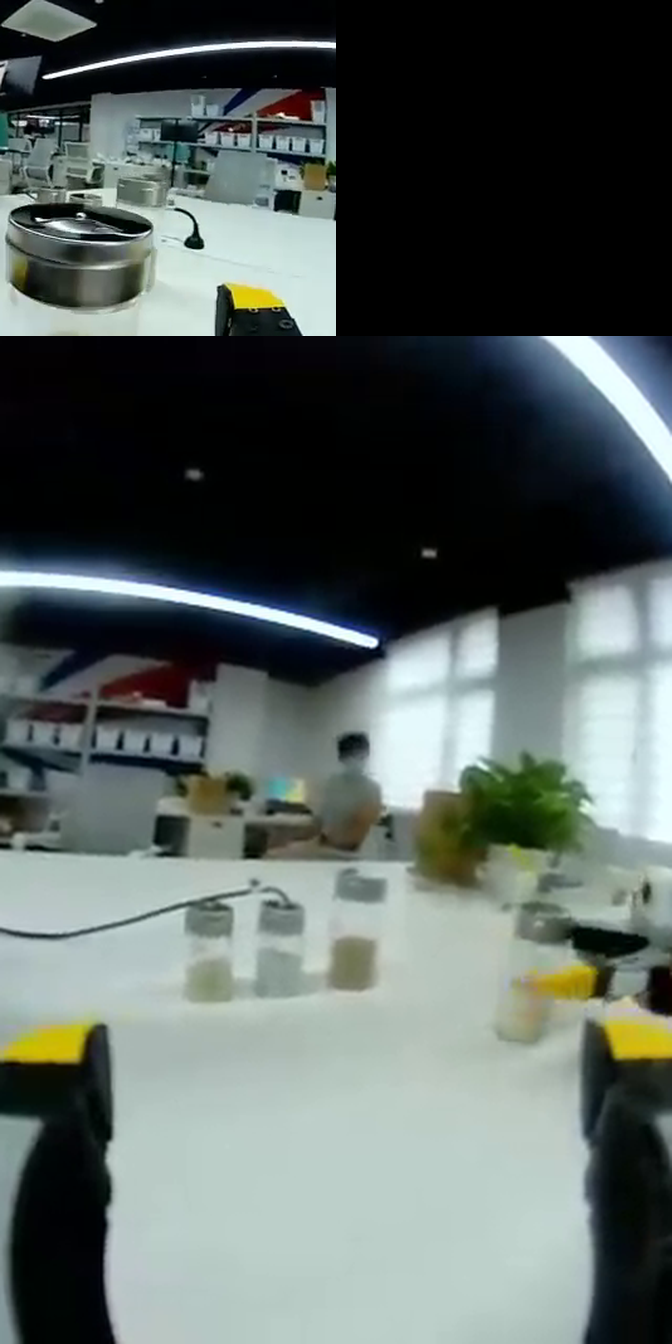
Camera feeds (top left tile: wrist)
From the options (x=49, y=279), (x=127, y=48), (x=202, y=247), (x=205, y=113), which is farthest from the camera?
(x=205, y=113)

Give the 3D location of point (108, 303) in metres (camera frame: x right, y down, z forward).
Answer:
(-0.017, 0.045, 0.079)

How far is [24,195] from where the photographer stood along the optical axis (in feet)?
2.308

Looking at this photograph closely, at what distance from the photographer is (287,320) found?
0.078m

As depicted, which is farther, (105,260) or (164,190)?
(164,190)

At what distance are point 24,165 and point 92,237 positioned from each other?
10.697 feet

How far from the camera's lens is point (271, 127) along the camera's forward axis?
15.641 feet

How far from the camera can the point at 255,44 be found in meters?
3.268

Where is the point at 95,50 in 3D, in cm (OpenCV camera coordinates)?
(-110.6, -194.0, 397.6)

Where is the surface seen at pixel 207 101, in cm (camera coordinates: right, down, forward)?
(88.1, -139.5, 557.3)

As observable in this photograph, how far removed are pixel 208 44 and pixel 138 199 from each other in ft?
12.324

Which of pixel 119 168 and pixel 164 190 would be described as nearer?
pixel 164 190

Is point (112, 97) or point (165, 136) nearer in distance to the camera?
point (165, 136)

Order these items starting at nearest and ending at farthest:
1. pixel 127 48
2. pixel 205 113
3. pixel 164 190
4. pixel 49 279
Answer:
pixel 49 279
pixel 164 190
pixel 127 48
pixel 205 113

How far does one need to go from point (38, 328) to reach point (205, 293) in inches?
9.82

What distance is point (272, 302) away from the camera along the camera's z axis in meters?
0.092

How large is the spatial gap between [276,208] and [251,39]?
2.187 meters

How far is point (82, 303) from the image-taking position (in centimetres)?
7.5

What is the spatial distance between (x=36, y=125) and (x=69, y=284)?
5.422 metres

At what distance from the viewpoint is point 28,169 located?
111.85 inches

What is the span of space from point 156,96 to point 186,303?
555.7cm

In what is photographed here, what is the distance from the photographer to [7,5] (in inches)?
90.97

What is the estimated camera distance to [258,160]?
1757 mm
